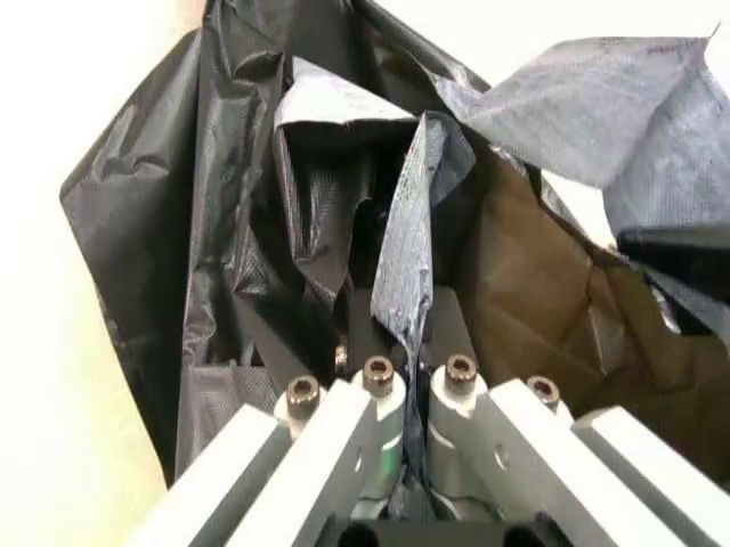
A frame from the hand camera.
Of the spot at (326, 92) and the spot at (210, 269), is the latter farther from the camera?
Yes
How far is the spot at (142, 95) located from the spot at (170, 313), in mm? Digits only.
83
How far would I have to move to get from the spot at (210, 269) to the spot at (252, 42) in a straight line, in mm? Digits only.
85
What's the 3D distance the spot at (326, 92) to the spot at (268, 63), in mm? Digits only.
55
Estimate how far from the lens the spot at (142, 95) is. I need it in mm. Digits only.
179
